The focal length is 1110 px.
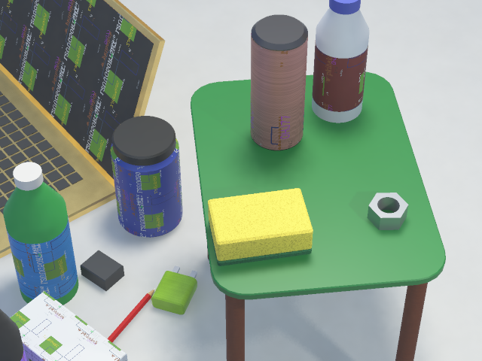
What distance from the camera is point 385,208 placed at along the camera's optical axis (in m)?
1.049

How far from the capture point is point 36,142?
57.62 inches

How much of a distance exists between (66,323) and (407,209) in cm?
38.5

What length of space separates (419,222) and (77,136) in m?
0.569

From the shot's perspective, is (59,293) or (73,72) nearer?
(59,293)

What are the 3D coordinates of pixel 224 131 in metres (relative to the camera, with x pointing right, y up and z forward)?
(-0.017, 0.049, 1.128)

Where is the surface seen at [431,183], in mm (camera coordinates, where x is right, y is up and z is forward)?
(244, -4, 1426)

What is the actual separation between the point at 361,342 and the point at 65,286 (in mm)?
342

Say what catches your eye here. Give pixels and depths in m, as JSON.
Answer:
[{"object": "sponge", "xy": [260, 226], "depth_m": 0.992}, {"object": "charger", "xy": [175, 291], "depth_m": 1.275}]

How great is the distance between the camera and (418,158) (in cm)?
146.0

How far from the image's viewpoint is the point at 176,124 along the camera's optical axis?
59.35 inches

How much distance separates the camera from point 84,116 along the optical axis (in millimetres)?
1430

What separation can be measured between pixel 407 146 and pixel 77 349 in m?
0.397

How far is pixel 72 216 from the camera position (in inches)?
54.10

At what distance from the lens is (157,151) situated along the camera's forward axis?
1270 mm

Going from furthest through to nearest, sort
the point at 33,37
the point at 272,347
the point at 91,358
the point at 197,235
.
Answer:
the point at 33,37 > the point at 197,235 > the point at 272,347 > the point at 91,358

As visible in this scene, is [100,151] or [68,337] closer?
[68,337]

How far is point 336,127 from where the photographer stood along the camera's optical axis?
1.132 m
